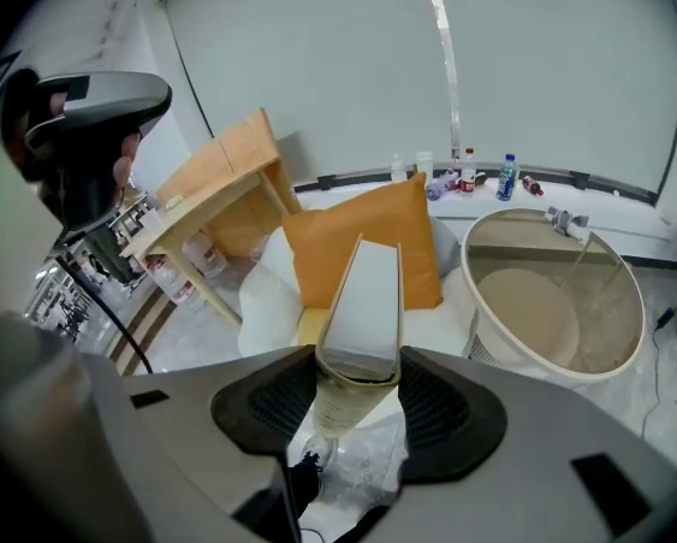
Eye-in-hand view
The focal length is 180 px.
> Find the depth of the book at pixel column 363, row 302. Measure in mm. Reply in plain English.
The depth is 107 millimetres.
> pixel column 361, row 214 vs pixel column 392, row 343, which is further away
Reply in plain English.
Looks like pixel column 361, row 214.
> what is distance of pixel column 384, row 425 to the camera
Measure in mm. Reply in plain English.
Depth: 432 millimetres.
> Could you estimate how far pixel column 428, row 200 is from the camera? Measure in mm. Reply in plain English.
It's roughly 773 millimetres from the lens.
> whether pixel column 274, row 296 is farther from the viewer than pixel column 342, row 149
No.
